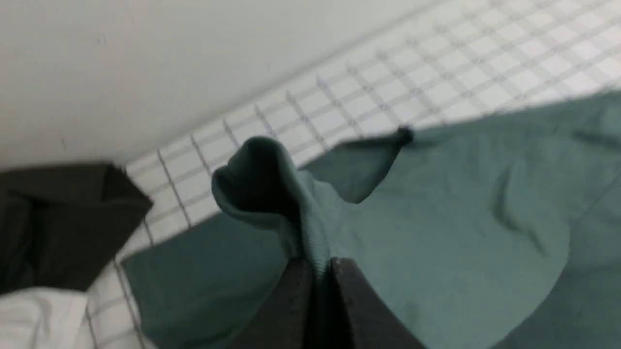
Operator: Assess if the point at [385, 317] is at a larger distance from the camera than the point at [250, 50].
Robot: No
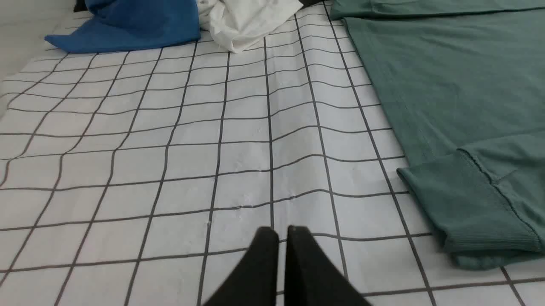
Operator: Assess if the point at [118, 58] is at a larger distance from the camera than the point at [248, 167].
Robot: Yes
